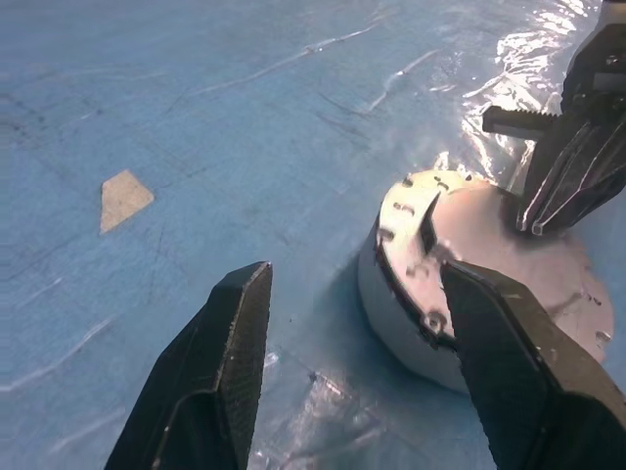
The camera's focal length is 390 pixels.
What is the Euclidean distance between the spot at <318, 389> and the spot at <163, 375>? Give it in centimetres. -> ~9.1 centimetres
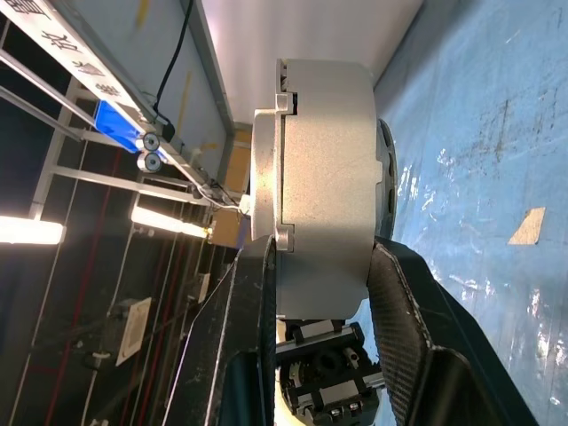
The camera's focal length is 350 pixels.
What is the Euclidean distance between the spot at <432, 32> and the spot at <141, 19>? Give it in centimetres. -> ~43.0 centimetres
